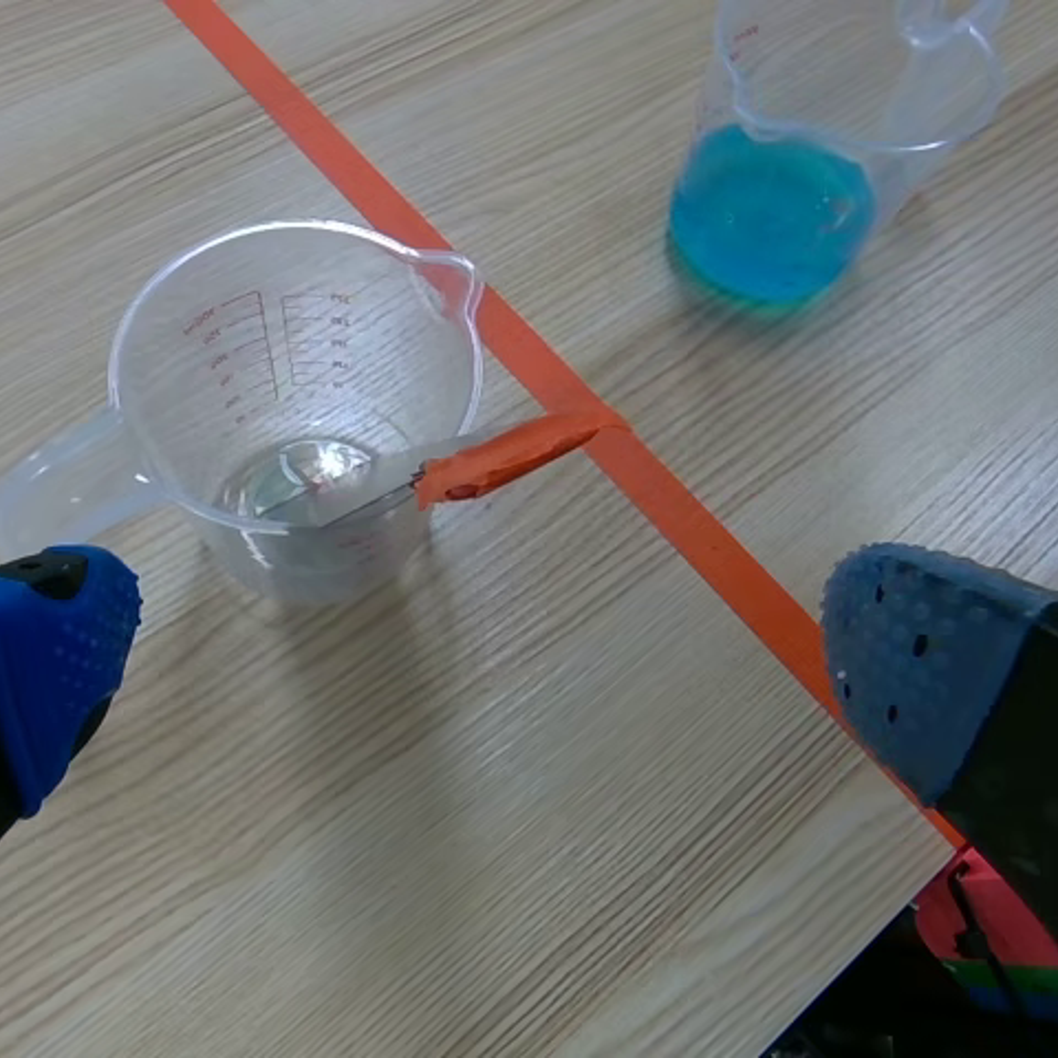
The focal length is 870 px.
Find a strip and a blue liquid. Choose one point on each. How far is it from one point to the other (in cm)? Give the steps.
Strip: pixel (682, 519), depth ≈ 30.2 cm
Blue liquid: pixel (770, 214), depth ≈ 30.3 cm
Gap in the image plane ≈ 11.2 cm
Depth gap = 30.3 − 30.2 = 0.1 cm
Distance = √(gap in the image plane² + depth gap²) = √(11.2² + 0.1²) = 11.2 cm
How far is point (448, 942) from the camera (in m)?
0.245
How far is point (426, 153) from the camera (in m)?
0.372
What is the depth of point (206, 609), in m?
0.282
